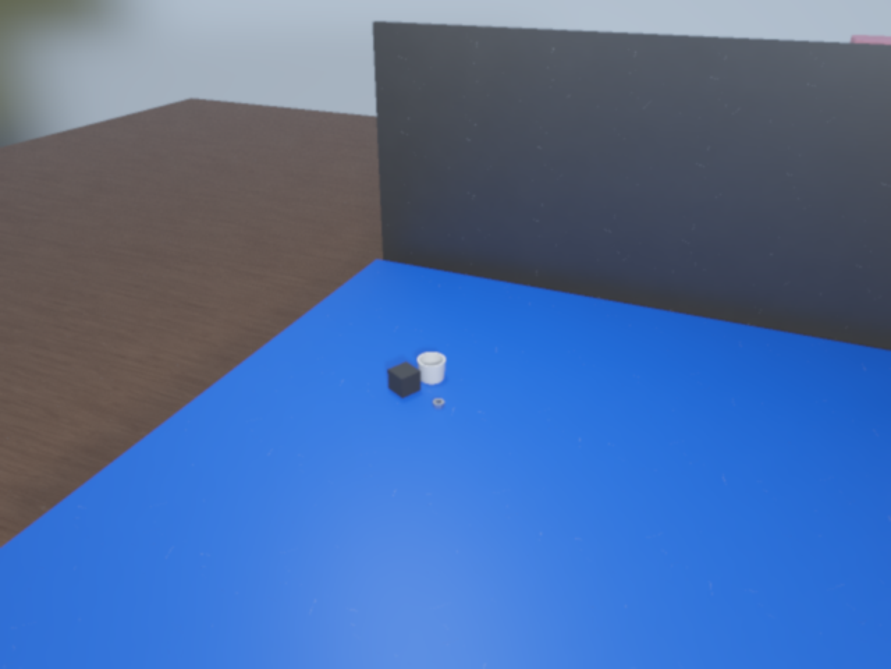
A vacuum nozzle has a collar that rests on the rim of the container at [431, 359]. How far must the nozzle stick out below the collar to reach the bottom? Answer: 1 in.
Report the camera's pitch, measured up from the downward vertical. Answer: 61 deg.
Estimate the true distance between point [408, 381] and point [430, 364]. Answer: 3 in.
